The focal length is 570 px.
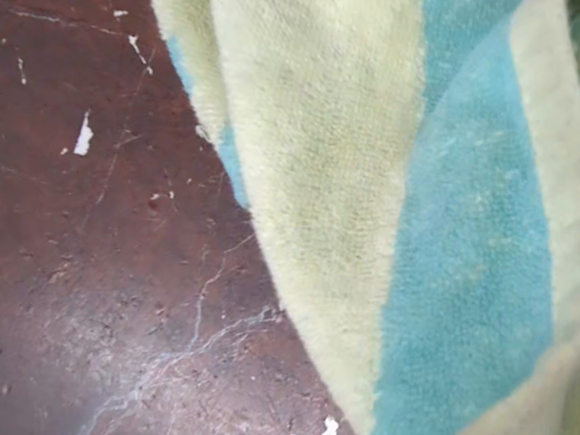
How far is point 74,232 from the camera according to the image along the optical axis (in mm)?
213

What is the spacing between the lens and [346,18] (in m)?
0.15

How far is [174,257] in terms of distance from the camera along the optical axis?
202mm

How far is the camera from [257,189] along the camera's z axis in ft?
0.51

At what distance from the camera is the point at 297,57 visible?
0.15 meters

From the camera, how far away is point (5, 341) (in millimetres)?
217

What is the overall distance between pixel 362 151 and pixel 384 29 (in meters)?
0.03

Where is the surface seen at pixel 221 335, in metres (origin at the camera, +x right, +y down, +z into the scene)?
(-0.019, 0.035, 0.196)

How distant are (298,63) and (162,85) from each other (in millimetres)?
67

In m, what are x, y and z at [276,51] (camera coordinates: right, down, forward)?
(-0.001, -0.040, 0.155)

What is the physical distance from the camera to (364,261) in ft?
0.47

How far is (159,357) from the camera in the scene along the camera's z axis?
202 millimetres

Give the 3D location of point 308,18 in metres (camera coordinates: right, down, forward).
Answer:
(0.006, -0.048, 0.155)

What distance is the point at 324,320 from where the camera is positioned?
145 millimetres

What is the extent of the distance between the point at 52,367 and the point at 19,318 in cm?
1.8
